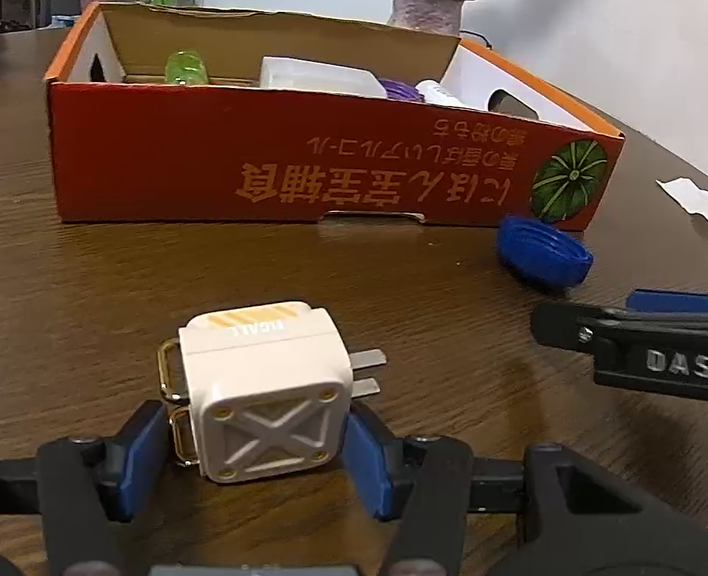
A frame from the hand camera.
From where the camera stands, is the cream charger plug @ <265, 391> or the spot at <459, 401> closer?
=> the cream charger plug @ <265, 391>
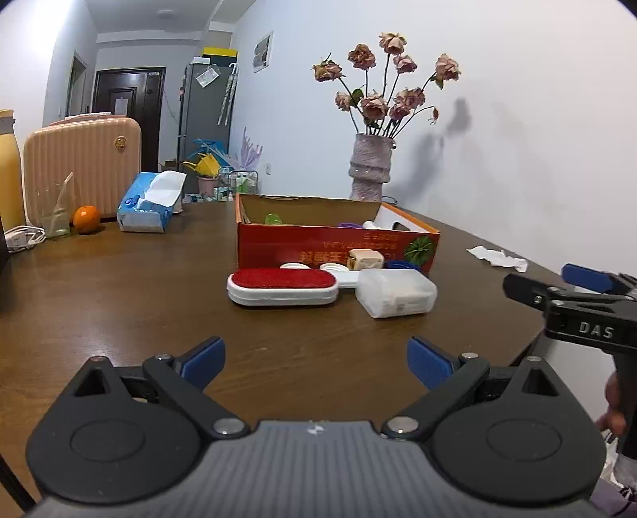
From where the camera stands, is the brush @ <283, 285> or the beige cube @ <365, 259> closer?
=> the brush
